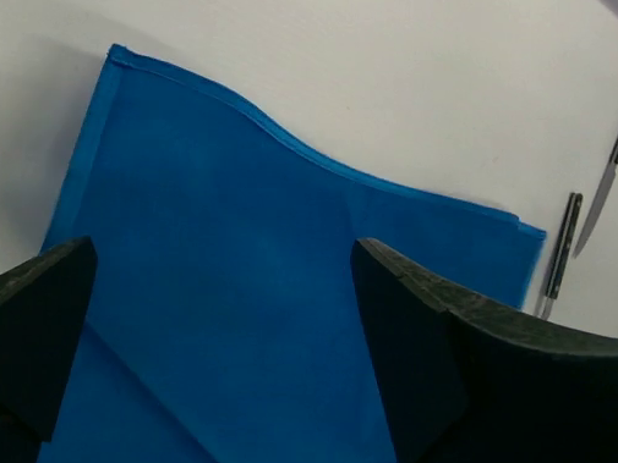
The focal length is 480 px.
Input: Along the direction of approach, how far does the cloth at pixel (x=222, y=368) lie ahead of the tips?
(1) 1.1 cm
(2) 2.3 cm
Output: 2
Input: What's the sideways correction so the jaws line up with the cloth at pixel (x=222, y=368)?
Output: Left 0.6 cm
